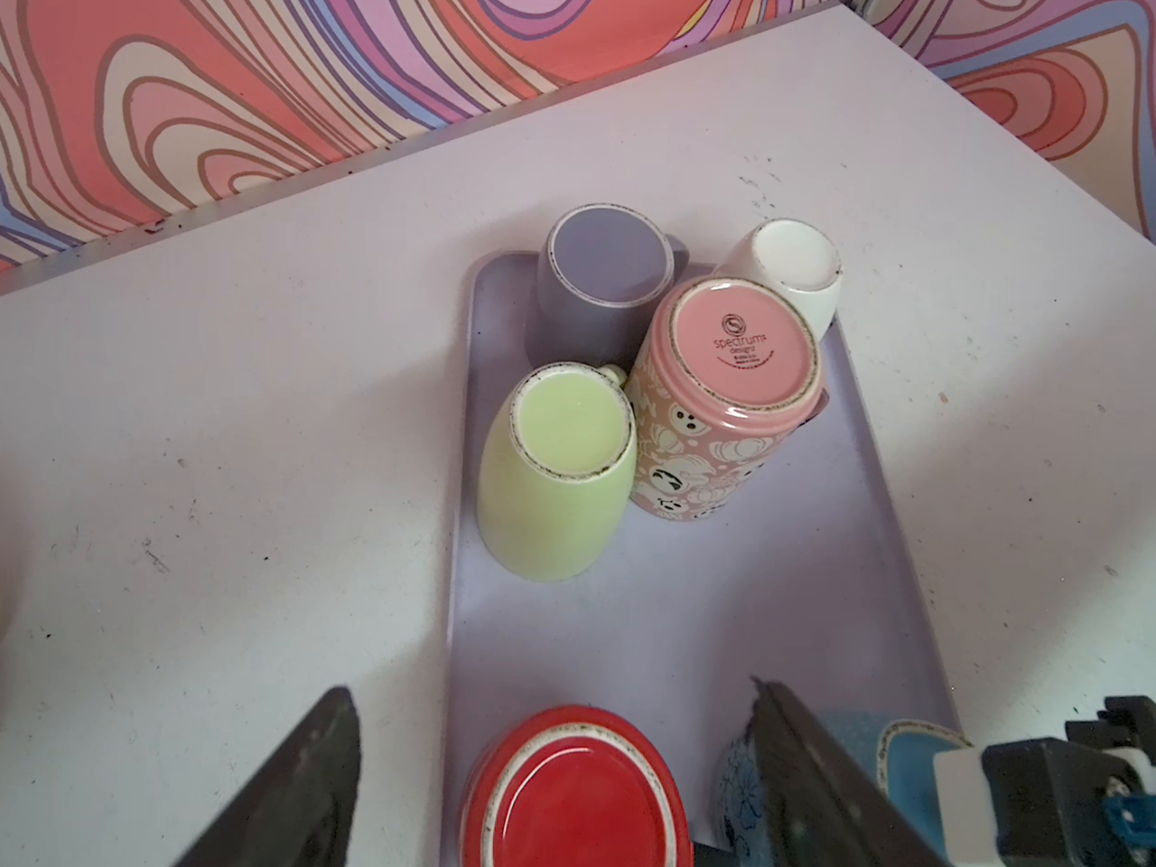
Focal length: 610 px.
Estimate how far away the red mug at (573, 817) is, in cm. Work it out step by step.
Physical size ≈ 8.1 cm
Endpoints: (461, 817), (685, 817)
Apparent size = 685 - 461 = 224 px
Depth = focal length × physical size / apparent size = 610 × 8.1 / 224 = 22.1 cm
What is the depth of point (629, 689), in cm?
31.7
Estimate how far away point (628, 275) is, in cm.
34.2
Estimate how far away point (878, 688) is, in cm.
33.1
